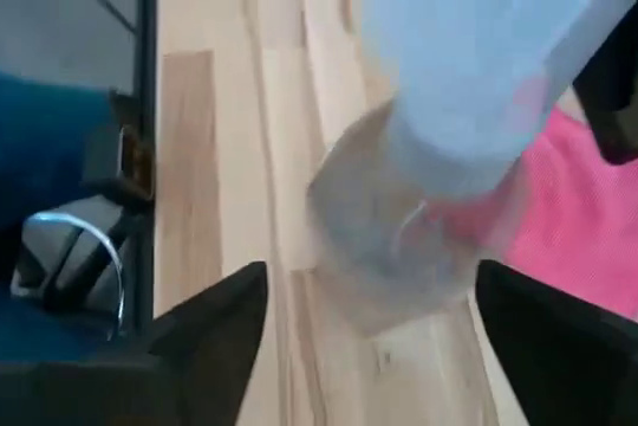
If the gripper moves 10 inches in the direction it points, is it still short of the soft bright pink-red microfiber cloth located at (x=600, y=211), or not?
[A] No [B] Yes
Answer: [A] No
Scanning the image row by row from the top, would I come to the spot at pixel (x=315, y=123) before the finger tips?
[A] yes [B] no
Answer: [A] yes
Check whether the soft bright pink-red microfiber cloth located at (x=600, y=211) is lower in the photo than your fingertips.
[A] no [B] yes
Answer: [A] no
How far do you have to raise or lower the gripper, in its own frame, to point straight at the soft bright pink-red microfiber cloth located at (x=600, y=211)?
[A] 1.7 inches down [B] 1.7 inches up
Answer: [A] 1.7 inches down
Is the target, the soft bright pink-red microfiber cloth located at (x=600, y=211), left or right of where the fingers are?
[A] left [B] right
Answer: [B] right
